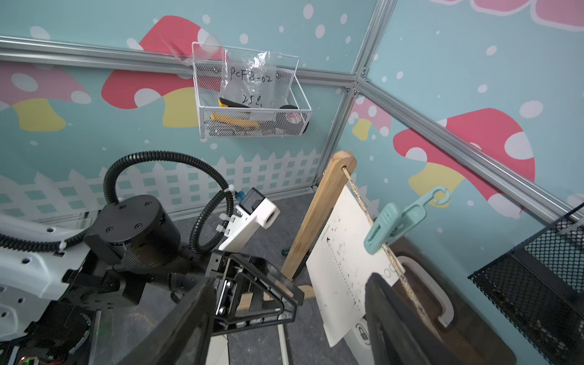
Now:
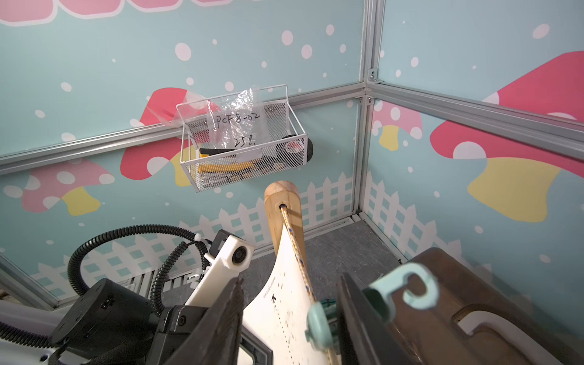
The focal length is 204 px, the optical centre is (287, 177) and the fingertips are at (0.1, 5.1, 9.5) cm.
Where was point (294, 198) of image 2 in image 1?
[354, 163]
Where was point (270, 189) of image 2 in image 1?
[341, 154]
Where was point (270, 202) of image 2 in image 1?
[340, 163]
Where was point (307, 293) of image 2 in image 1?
[368, 225]
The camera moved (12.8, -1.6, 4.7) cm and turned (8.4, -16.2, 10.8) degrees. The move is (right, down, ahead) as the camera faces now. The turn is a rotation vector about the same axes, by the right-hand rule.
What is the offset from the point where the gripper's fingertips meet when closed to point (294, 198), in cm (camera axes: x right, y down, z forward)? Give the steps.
Same point in image 1: (354, 163)
Lens distortion: small
Without the rotation = (354, 163) rotated by (-8.4, 16.2, -10.8) degrees = (424, 173)
Disparity in x = 424 − 294 = 130 px
Pixels from centre = 424 − 287 = 137 px
Depth = (focal length × move right − pixels from centre × move ahead) ÷ disparity = (204 × 12.8 − 137 × 4.7) ÷ 130 = (2611.2 − 643.9) ÷ 130 = 1967.3 ÷ 130 = 15.1 cm
Right of the camera = (x − centre x) × depth ÷ focal length = (294 − 287) × 15.1 ÷ 204 = 0.5 cm
Down from the camera = (y − centre y) × depth ÷ focal length = (198 − 177) × 15.1 ÷ 204 = 1.6 cm
Offset = (right, down, depth) − fingertips = (0.5, 1.6, 15.1) − (0.1, 5.1, 9.5) = (0.4, -3.5, 5.6) cm
Would closing now pinch that exact spot? no
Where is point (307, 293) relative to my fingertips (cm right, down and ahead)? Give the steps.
Same point in image 1: (368, 225)
Lens distortion: small
Without the rotation = (368, 225) rotated by (-8.4, 16.2, -10.8) degrees = (465, 244)
Disparity in x = 465 − 307 = 158 px
Pixels from centre = 465 − 287 = 178 px
Depth = (focal length × move right − pixels from centre × move ahead) ÷ disparity = (204 × 12.8 − 178 × 4.7) ÷ 158 = (2611.2 − 836.6) ÷ 158 = 1774.6 ÷ 158 = 11.2 cm
Right of the camera ≈ 1.1 cm
Down from the camera ≈ 6.0 cm
Offset = (right, down, depth) − fingertips = (1.1, 6.0, 11.2) − (0.1, 5.1, 9.5) = (1.0, 0.9, 1.7) cm
Would closing now pinch that exact spot? maybe
